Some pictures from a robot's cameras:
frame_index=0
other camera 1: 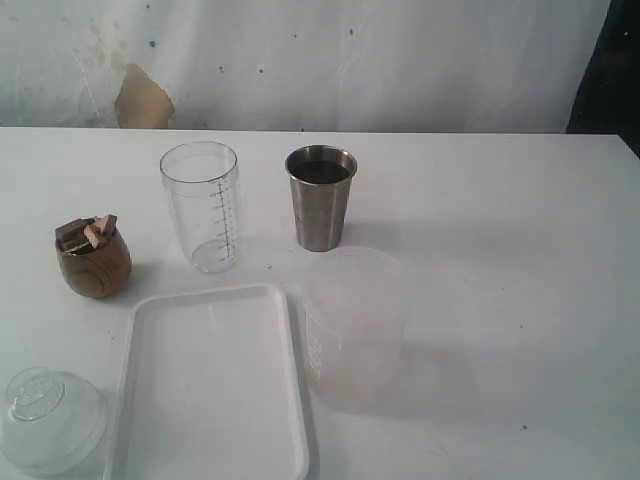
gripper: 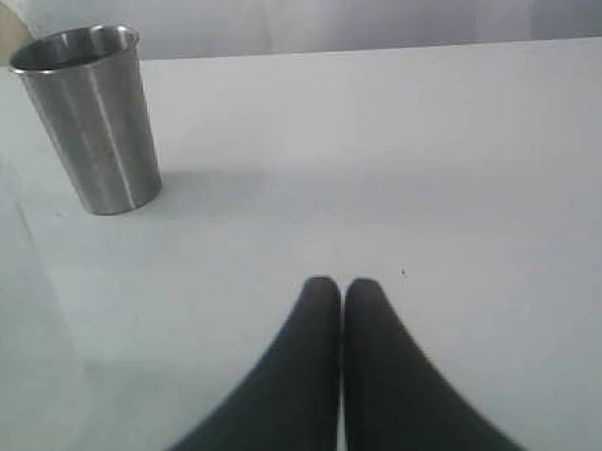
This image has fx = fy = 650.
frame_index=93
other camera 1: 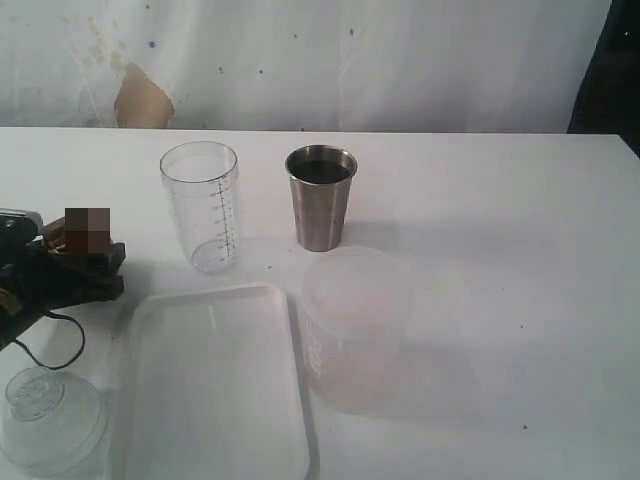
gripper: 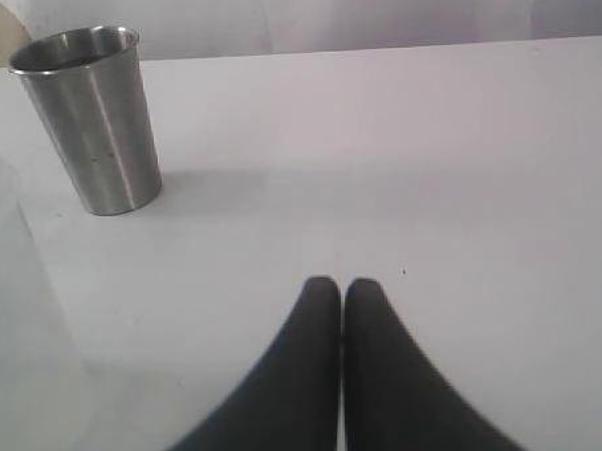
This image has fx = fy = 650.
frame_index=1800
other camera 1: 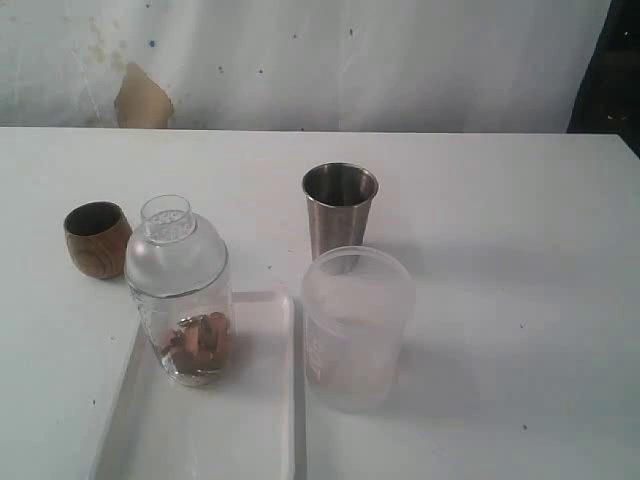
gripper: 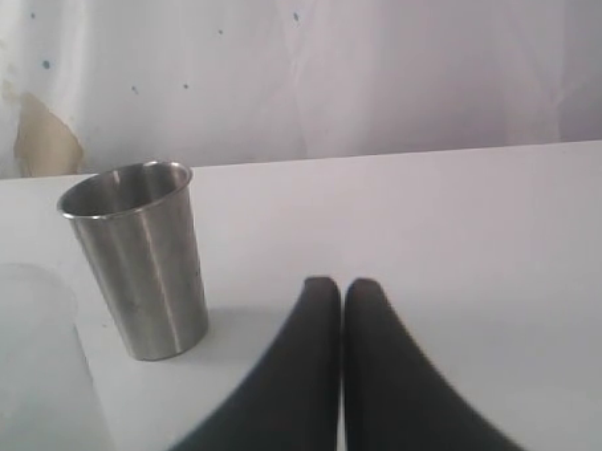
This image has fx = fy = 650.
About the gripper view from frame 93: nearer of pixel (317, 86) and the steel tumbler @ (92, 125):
the steel tumbler @ (92, 125)
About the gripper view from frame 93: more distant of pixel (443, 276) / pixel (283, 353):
pixel (443, 276)
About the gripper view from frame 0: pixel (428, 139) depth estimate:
509 mm
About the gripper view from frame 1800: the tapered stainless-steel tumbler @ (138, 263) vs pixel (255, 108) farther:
pixel (255, 108)
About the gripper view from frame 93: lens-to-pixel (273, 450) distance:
69 mm
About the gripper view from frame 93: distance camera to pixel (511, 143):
481 mm
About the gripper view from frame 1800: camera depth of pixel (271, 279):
528 mm
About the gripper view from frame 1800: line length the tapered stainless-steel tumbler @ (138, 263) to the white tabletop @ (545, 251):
296 mm
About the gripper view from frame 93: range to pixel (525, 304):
334 mm
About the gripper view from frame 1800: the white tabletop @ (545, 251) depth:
490 mm
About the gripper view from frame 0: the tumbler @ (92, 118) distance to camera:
396 mm
